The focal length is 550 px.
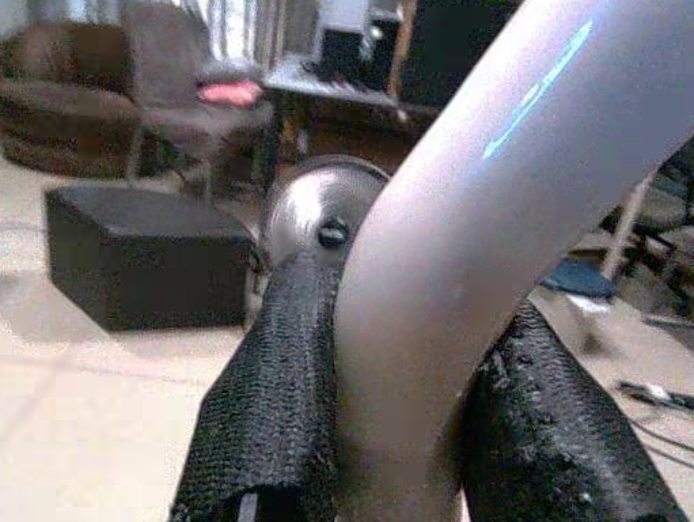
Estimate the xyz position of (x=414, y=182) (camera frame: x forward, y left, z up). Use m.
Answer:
(0.065, -0.008, 0.009)

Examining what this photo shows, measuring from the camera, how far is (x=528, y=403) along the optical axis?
0.064m

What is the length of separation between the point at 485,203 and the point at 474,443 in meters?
0.031

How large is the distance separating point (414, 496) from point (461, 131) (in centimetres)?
4.8

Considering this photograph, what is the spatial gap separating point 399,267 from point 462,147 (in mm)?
15

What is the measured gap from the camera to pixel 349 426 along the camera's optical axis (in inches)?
2.80

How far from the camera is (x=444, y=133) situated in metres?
0.065

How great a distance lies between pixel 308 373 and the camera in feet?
0.204

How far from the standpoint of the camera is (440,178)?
0.063 metres

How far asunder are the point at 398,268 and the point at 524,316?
0.076 ft

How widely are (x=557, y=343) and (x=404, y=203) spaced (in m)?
0.029

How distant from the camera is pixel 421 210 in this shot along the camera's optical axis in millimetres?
63

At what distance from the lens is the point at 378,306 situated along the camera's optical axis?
6.5 centimetres

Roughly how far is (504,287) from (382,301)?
0.014m

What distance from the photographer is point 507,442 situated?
0.064 metres

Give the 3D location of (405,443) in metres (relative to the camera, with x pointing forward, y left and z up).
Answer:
(0.070, -0.007, -0.023)

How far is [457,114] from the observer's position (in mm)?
65

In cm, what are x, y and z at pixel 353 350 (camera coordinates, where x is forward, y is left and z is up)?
(6.8, -0.1, -1.1)
